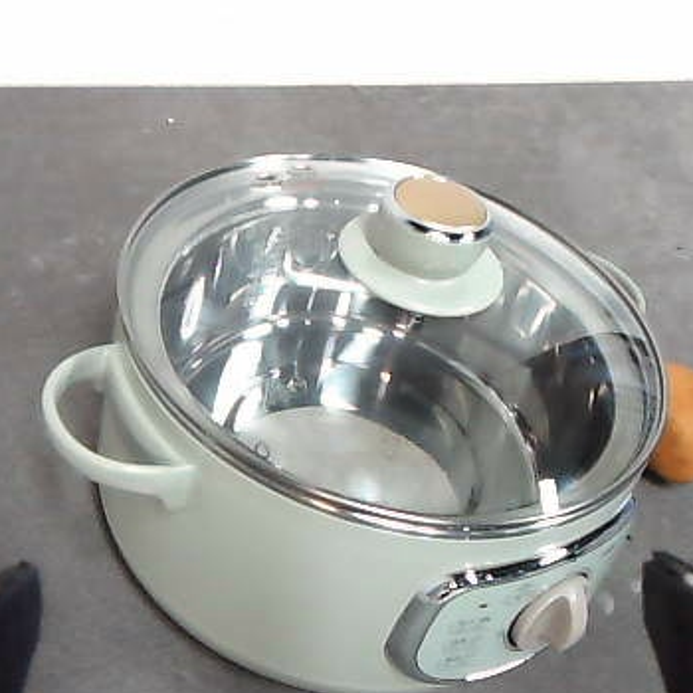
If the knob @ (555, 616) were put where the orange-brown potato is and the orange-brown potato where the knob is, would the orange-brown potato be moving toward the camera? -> Yes
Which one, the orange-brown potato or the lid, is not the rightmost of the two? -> The lid
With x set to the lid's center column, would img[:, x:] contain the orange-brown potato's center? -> Yes
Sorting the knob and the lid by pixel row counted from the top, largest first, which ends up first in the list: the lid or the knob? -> The knob
